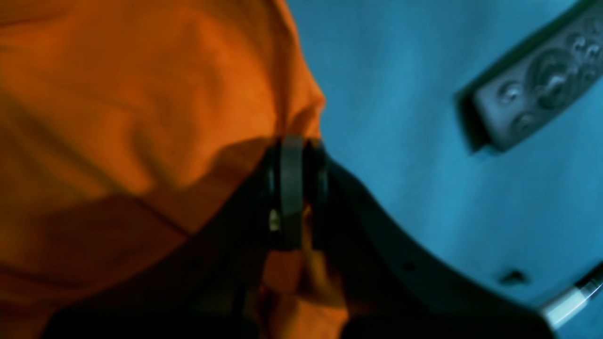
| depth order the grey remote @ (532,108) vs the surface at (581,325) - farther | surface at (581,325) |
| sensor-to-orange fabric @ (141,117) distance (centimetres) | 11.7 |
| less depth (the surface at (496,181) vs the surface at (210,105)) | surface at (210,105) |
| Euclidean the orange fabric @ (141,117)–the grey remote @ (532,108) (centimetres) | 18.9 |
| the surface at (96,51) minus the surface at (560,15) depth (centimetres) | -2.0 |
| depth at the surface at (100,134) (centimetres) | 11.4 |
